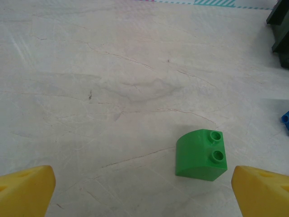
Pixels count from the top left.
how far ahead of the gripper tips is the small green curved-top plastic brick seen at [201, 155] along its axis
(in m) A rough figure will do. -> 0.03 metres
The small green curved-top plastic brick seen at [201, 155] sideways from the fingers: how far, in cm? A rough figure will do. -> 4 centimetres right
